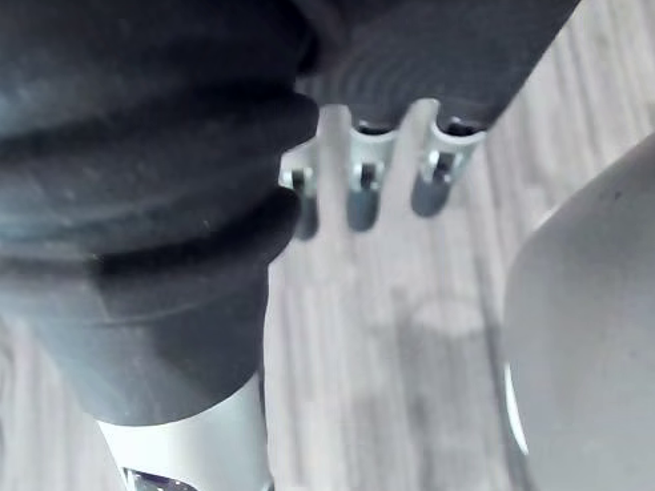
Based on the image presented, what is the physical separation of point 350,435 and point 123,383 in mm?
608

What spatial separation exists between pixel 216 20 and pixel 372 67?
0.142ft

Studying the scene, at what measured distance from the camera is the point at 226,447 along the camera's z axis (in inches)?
2.98

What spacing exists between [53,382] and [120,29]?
1.15 m

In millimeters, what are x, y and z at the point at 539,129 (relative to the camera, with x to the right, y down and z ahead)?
(297, -161, 572)

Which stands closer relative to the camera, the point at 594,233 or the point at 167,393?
the point at 167,393

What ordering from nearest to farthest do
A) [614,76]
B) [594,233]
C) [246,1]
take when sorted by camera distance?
[246,1], [594,233], [614,76]

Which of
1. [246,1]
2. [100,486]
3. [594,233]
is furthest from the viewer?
[100,486]

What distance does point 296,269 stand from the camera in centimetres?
69.3

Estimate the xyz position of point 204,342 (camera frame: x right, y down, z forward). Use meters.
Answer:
(-0.021, 0.016, 0.067)

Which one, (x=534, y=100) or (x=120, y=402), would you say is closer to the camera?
(x=120, y=402)

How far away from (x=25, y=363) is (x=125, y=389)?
3.959 feet

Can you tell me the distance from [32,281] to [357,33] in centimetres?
5.8

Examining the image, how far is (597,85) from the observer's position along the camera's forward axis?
55.3 cm

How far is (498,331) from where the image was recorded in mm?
547

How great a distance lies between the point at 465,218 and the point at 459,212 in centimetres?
1.3

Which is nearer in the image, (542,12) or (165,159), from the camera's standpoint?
(165,159)

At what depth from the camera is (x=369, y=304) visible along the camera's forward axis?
629 mm

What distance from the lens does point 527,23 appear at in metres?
0.08

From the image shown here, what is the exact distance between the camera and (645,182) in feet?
0.33

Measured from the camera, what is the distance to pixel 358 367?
0.62 meters

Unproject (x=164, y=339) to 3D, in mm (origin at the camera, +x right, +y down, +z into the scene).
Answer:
(-27, 16, 65)

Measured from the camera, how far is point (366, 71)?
78 mm
